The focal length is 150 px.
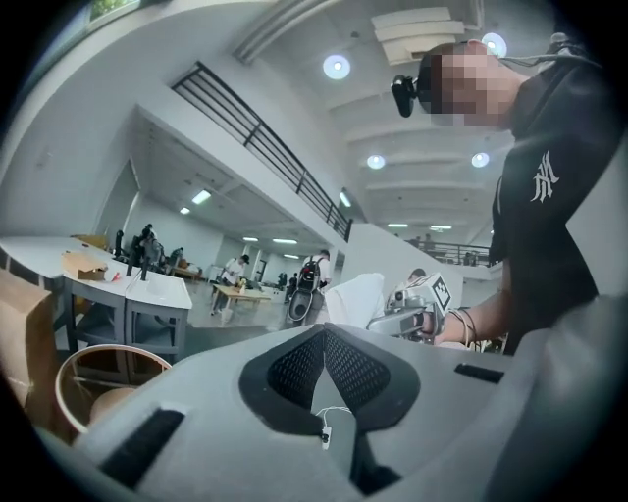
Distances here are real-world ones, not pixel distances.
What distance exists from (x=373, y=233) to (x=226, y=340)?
498.8cm

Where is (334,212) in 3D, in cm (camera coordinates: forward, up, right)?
(479.8, 123.7, 52.0)

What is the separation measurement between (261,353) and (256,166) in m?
2.830

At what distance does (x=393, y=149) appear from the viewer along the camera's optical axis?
412.0 cm

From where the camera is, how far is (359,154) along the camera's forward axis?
4.731 m

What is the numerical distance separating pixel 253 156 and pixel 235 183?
0.769 meters

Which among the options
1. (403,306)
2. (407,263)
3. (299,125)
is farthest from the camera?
(407,263)

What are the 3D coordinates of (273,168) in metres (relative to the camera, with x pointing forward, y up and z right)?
(2.749, 1.674, -0.923)

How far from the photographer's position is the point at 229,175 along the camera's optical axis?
2546mm

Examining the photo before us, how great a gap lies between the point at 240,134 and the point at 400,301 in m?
3.144

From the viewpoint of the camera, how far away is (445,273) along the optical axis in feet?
11.551

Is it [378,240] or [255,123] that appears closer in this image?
[255,123]

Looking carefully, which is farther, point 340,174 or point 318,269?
point 340,174

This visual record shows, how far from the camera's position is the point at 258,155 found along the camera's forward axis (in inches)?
95.29

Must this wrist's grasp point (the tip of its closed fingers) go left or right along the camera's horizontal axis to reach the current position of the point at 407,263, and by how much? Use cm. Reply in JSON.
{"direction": "right", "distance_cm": 270.6}

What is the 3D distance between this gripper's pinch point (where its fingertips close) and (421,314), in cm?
20.0

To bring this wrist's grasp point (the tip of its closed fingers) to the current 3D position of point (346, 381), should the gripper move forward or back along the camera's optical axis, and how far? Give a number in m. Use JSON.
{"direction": "back", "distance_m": 0.035}

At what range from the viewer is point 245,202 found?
135.03 inches

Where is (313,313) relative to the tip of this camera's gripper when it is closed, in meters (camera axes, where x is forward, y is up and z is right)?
(2.038, -0.917, -0.082)

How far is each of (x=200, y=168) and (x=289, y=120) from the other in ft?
7.398

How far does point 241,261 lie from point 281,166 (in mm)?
2446

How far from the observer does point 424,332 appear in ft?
0.684

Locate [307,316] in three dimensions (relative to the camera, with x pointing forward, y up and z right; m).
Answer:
(2.072, -0.984, -0.158)

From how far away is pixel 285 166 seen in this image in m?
2.912

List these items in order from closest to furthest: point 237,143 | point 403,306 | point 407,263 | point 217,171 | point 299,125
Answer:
point 403,306 < point 237,143 < point 217,171 < point 299,125 < point 407,263

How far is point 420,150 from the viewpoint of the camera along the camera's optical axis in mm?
3761

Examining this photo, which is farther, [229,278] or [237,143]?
[229,278]
